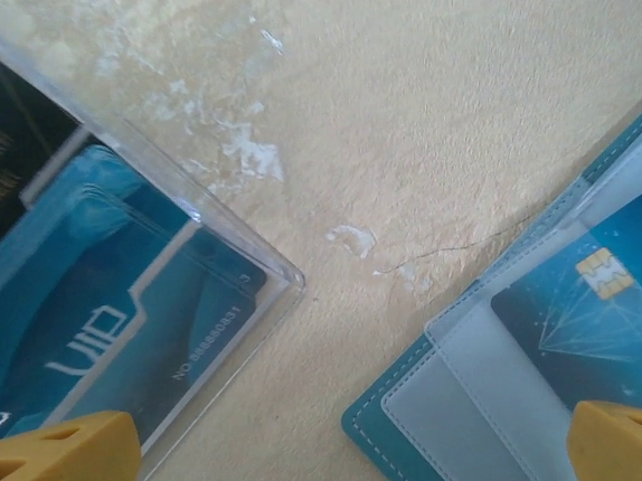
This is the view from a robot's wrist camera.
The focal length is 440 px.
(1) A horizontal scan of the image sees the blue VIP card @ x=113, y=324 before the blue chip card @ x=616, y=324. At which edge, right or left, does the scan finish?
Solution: right
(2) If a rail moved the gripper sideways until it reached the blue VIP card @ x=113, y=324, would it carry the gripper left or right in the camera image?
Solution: left
